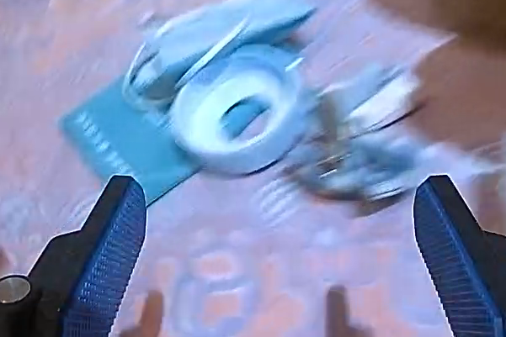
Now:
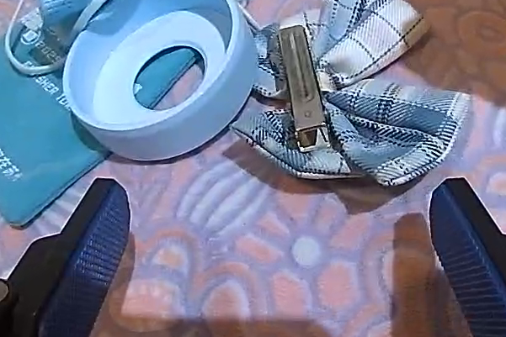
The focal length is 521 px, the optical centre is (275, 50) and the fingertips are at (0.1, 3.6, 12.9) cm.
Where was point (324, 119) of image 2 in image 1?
[349, 153]
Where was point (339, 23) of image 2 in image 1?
[366, 88]
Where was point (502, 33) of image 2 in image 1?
[476, 102]
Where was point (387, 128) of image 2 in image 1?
[389, 161]
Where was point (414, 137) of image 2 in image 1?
[406, 168]
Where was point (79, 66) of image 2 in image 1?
[183, 107]
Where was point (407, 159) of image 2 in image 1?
[398, 181]
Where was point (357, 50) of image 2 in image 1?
[376, 108]
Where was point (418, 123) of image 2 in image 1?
[410, 160]
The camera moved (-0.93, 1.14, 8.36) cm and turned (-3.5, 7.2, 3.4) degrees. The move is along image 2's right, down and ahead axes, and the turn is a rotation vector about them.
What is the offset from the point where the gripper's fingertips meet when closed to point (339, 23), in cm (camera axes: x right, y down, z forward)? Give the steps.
Match in image 1: (366, 88)
Lens distortion: small
With the camera's turn undone = (366, 88) rotated by (3.5, -7.2, -3.4) degrees = (301, 52)
Parallax in x = 301 - 339 = -38 px
Pixels from centre = 301 - 275 = 26 px
Depth = (focal length * move right - pixels from centre * move ahead) / parallax = (521 * (-0.93) - 26 * 8.36) / (-38) = (-484.53 - 217.36) / (-38) = -701.89 / (-38) = 18.5 cm
Right of the camera = (x - centre x) * depth / focal length = (339 - 275) * 18.5 / 521 = 2.3 cm
Down from the camera = (y - centre y) * depth / focal length = (23 - 50) * 18.5 / 521 = -1.0 cm
Offset = (right, down, depth) - fingertips = (2.3, -1.0, 18.5) - (0.1, 3.6, 12.9) = (2.2, -4.6, 5.6) cm
Would closing now pinch that exact spot? no
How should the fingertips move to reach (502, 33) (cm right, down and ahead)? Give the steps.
Match in image 1: (476, 102)
Lens distortion: large, but it has little effect on this depth
With the camera's turn undone = (476, 102) rotated by (3.5, -7.2, -3.4) degrees = (405, 59)
Parallax in x = 405 - 502 = -97 px
Pixels from centre = 405 - 275 = 130 px
Depth = (focal length * move right - pixels from centre * move ahead) / parallax = (521 * (-0.93) - 130 * 8.36) / (-97) = (-484.53 - 1086.8) / (-97) = -1571.33 / (-97) = 16.2 cm
Right of the camera: about 7.6 cm
Down from the camera: about -0.6 cm
Offset = (right, down, depth) - fingertips = (7.6, -0.6, 16.2) - (0.1, 3.6, 12.9) = (7.5, -4.2, 3.3) cm
Would closing now pinch that exact spot? no
